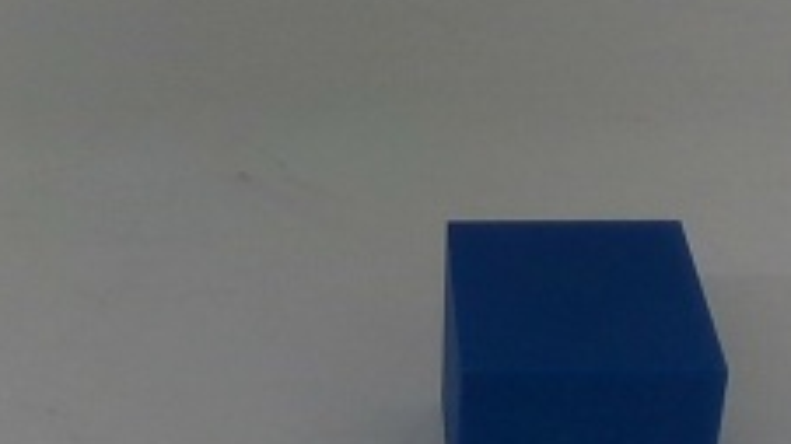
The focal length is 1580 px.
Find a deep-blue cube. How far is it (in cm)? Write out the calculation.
Position in the image: (586, 368)
Edges: (446, 389), (722, 389)
Apparent span = 722 - 446 = 276 px
Real span ≈ 5.1 cm
Distance from the camera = focal length × real span / apparent span = 1580 × 5.1 / 276 = 29.2 cm
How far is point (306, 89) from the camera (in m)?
0.495
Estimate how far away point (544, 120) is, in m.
0.478
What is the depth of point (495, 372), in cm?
29.6
